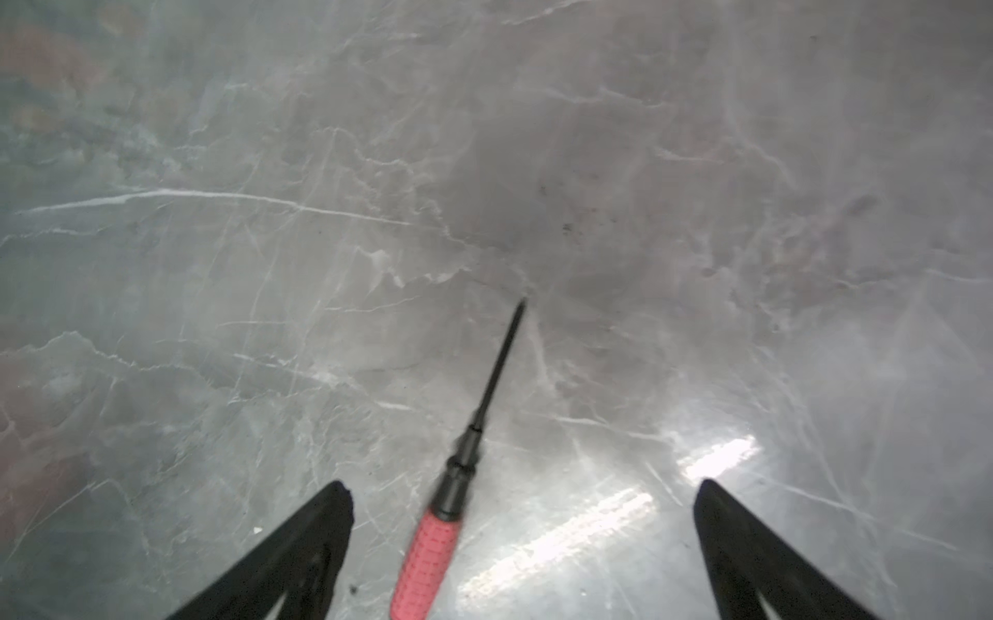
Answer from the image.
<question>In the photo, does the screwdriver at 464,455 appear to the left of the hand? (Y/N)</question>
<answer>Y</answer>
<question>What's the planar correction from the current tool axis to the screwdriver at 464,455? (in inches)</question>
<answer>Left by 0.9 in; down by 2.2 in</answer>
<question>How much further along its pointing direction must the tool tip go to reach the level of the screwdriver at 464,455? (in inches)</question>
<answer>About 2.5 in</answer>
